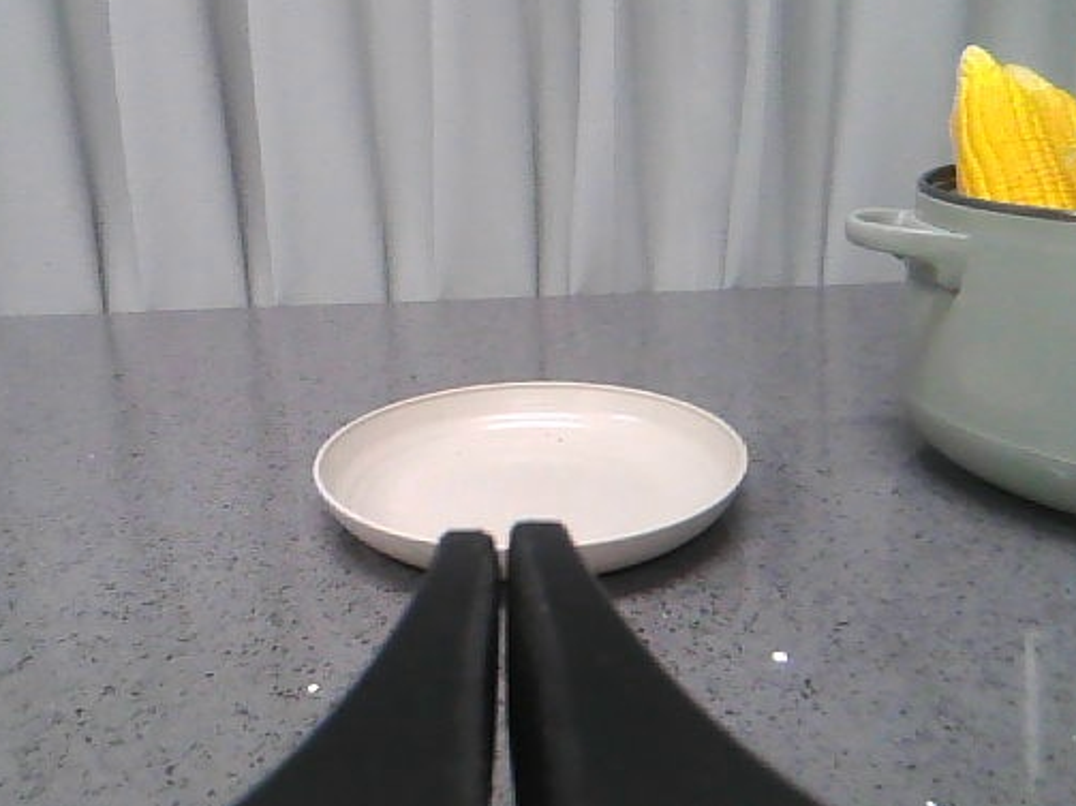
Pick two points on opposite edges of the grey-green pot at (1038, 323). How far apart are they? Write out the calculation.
True size ≈ 11.6 cm
Endpoints: (1004, 486), (1062, 212)
Apparent size = √((1062 − 1004)² + (486 − 212)²) = 280 px
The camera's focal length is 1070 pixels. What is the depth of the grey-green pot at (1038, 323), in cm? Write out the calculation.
Depth = focal length × true size ÷ apparent size = 1070 × 11.6 ÷ 280 = 44.3 cm
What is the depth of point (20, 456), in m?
0.58
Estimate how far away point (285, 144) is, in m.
0.86
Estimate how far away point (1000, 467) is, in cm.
44.7
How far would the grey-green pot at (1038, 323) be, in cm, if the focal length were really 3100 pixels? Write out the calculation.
Depth = focal length × true size ÷ apparent size = 3100 × 11.6 ÷ 280 = 128.4 cm
